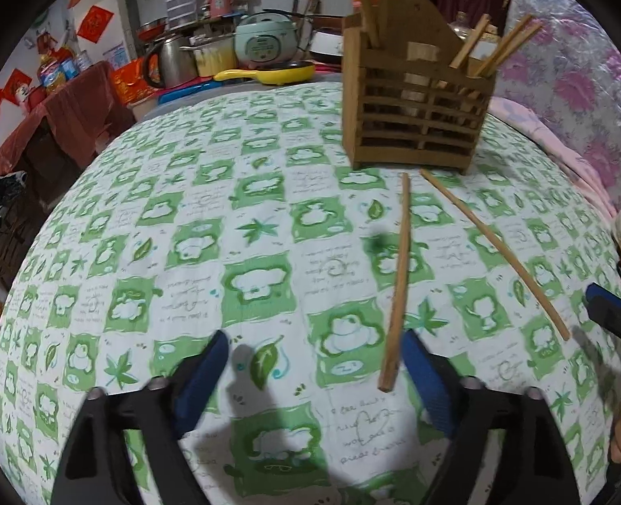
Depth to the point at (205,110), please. ~0.389 meters
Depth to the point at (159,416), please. ~0.047 meters
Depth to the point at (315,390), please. ~0.108 meters
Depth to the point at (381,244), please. ~0.166 meters
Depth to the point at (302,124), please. ~0.303 meters
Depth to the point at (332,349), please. ~0.122 meters
